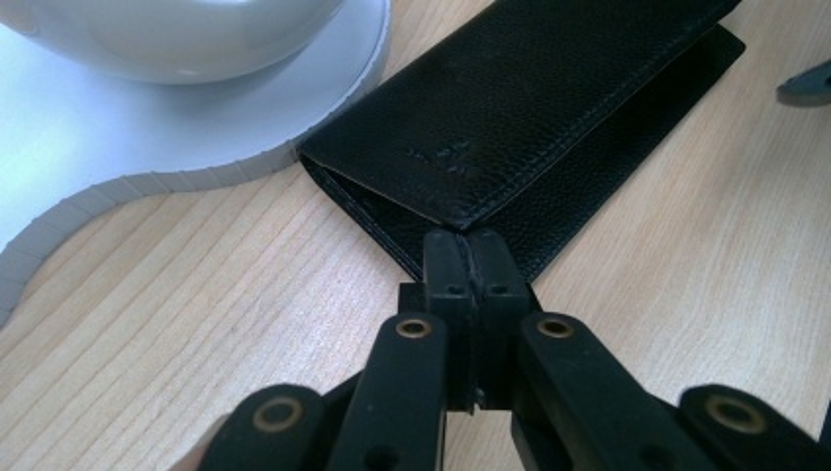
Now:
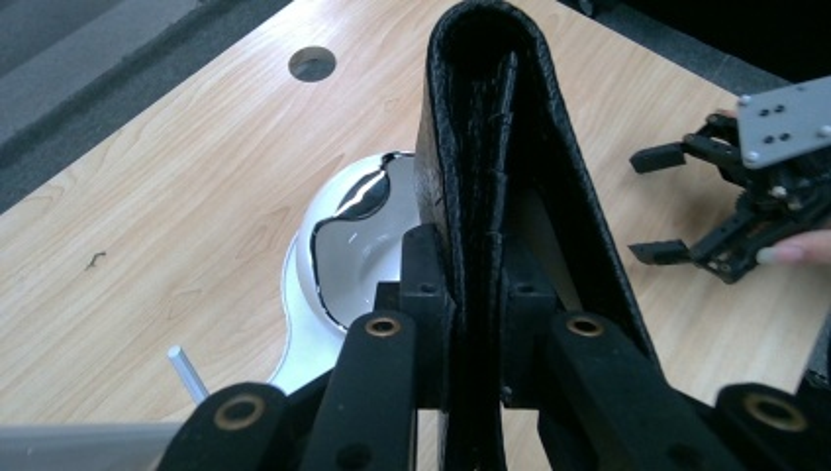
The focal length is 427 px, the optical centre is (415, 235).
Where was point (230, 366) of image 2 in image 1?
out of view
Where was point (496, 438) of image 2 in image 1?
on the gripper
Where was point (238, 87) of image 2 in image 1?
out of view
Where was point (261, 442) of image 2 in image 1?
on the gripper
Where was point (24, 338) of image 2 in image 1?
out of view
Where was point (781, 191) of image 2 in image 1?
out of view
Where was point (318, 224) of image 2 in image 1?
out of view
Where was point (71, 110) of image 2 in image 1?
out of view
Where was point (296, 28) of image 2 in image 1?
out of view
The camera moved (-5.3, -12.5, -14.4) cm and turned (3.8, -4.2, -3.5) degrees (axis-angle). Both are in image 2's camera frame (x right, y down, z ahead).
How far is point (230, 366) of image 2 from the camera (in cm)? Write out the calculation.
In image 1: out of view, so can't triangulate
Depth ≈ 32.2 cm
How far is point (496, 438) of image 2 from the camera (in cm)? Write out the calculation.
In image 1: it moves with the camera, so can't triangulate
Depth ≈ 8.5 cm
